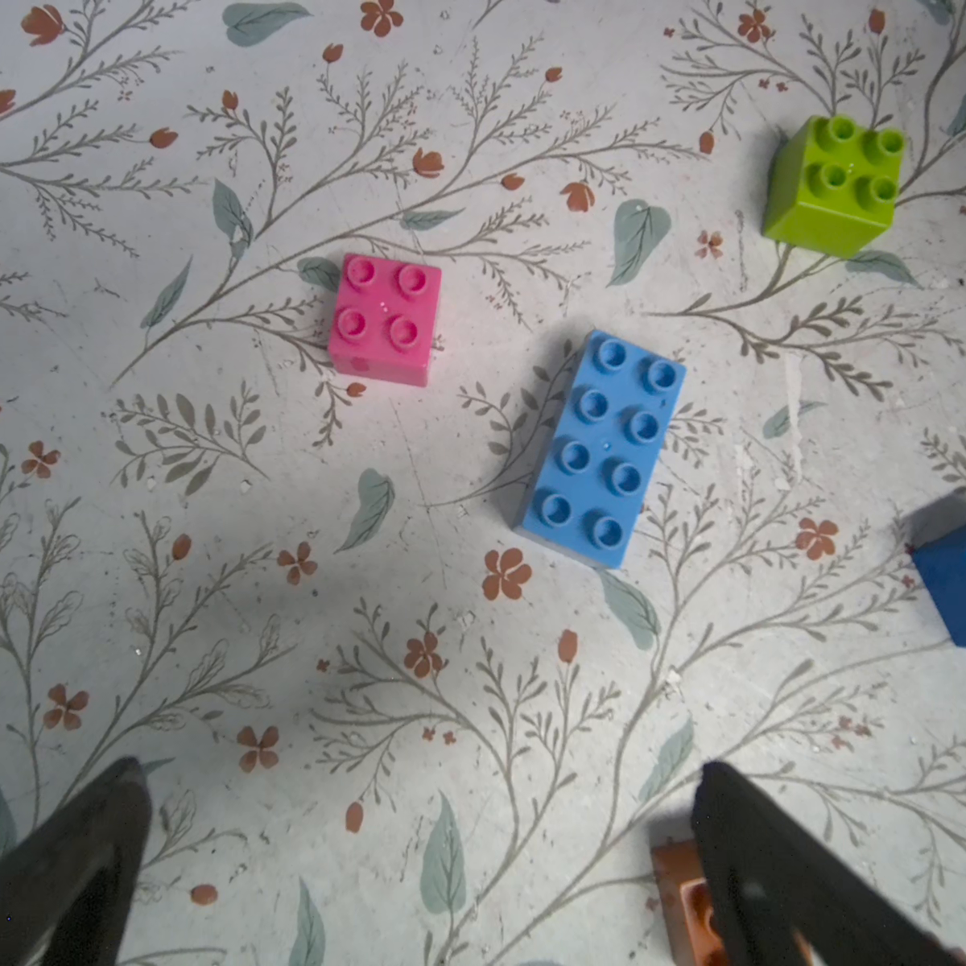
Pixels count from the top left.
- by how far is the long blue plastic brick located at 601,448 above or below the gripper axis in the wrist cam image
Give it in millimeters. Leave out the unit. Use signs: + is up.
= 23
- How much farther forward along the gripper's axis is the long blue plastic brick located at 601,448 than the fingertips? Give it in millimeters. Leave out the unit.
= 88
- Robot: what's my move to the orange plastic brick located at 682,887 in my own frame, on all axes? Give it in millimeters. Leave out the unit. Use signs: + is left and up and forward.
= (-69, -73, 24)
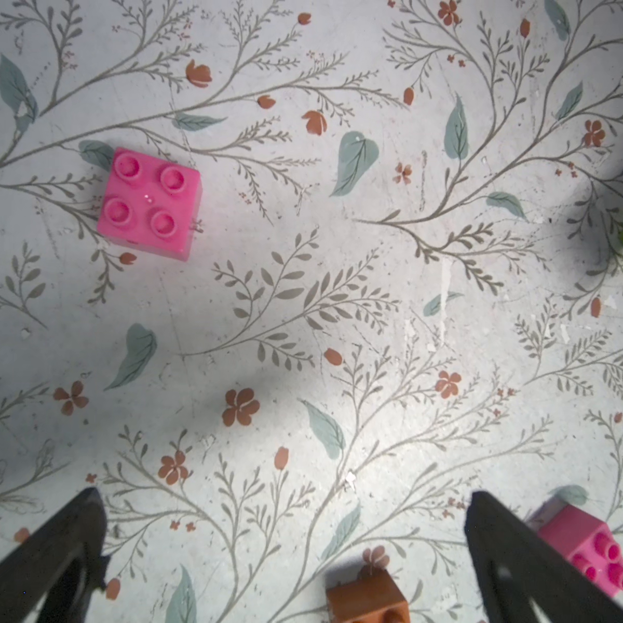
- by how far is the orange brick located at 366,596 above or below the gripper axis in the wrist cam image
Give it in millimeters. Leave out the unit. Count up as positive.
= -87
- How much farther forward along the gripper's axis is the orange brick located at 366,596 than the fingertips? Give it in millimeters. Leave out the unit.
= 22
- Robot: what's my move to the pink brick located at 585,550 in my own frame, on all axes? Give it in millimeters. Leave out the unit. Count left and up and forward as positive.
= (-140, -84, 39)
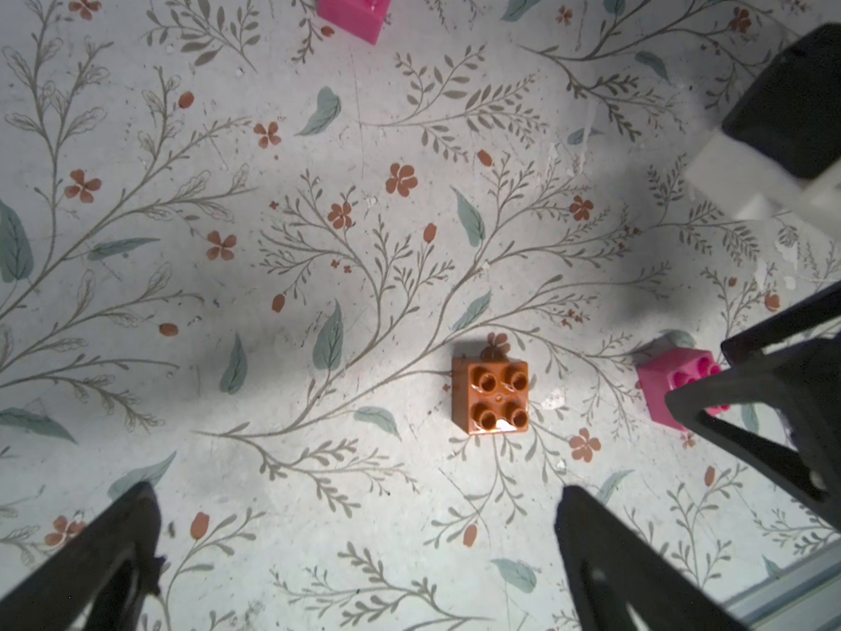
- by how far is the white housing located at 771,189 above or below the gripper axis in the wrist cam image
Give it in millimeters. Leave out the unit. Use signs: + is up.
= 59
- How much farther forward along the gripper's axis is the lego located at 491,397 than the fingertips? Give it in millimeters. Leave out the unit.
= 79
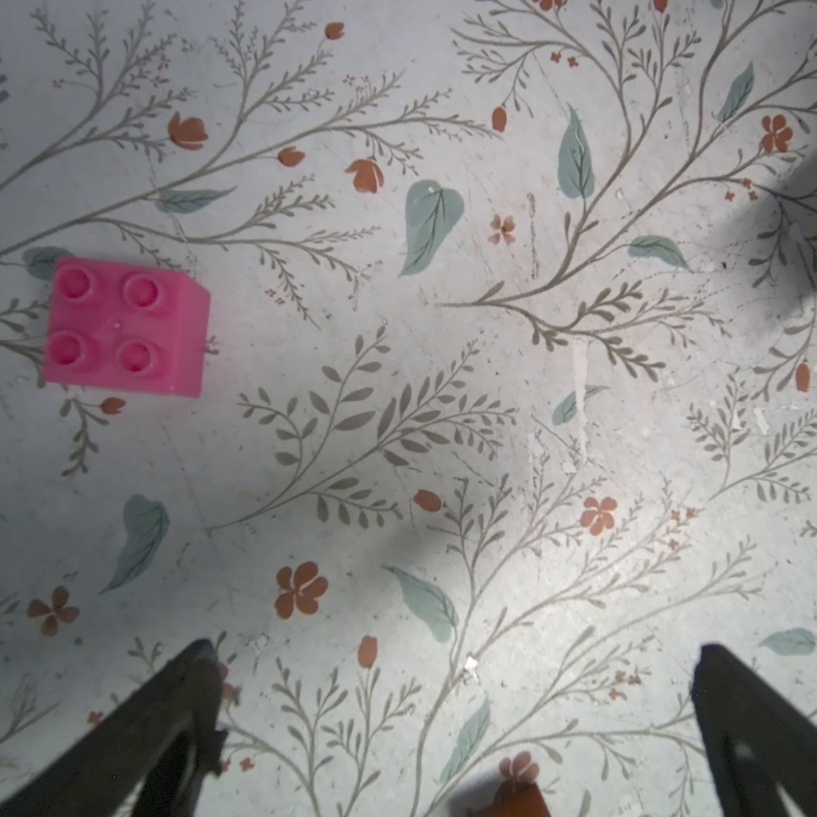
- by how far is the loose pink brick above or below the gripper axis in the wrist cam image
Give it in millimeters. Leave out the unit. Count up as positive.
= 51
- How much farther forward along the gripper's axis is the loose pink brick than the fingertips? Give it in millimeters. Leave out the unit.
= 58
